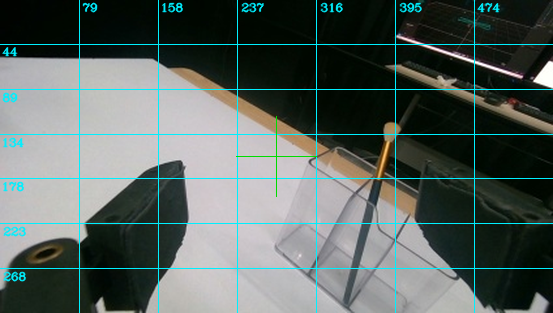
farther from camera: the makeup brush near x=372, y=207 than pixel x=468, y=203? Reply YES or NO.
YES
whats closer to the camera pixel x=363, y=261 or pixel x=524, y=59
pixel x=363, y=261
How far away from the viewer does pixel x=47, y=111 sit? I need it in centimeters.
36
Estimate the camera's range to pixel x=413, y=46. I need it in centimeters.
146
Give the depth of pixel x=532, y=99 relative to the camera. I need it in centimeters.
136
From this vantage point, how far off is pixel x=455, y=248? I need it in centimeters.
8
